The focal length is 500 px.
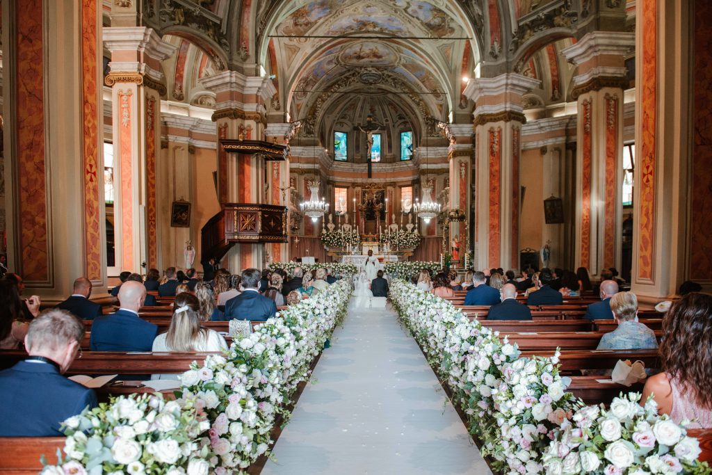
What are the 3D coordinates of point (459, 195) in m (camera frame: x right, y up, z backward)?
(4.31, 1.77, -20.95)

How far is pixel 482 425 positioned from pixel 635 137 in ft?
16.5

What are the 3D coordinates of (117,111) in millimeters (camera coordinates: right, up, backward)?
(-4646, 2448, -9766)

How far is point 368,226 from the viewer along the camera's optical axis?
3166 centimetres

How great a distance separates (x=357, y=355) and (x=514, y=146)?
32.5ft

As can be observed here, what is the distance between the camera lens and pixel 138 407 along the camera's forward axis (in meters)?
1.79

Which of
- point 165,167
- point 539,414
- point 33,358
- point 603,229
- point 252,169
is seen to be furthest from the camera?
point 165,167

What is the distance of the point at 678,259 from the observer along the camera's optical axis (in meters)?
6.01

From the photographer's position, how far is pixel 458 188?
21.0 meters

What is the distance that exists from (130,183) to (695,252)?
926 cm

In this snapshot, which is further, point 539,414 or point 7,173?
point 7,173

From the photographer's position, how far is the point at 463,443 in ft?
12.9

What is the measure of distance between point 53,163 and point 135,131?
447 cm

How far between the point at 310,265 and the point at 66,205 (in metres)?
14.0

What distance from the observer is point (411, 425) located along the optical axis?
4.34 metres

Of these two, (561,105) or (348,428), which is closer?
(348,428)

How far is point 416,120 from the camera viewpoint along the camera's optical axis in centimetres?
2973

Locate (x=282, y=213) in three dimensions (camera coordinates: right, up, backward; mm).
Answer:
(-2074, 688, -14195)

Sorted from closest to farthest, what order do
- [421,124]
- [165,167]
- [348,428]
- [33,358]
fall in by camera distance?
[33,358] → [348,428] → [165,167] → [421,124]

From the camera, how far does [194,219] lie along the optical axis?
19.1 m

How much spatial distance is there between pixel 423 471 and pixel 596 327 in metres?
2.95

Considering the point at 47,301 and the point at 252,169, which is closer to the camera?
the point at 47,301

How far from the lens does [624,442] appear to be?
69.8 inches
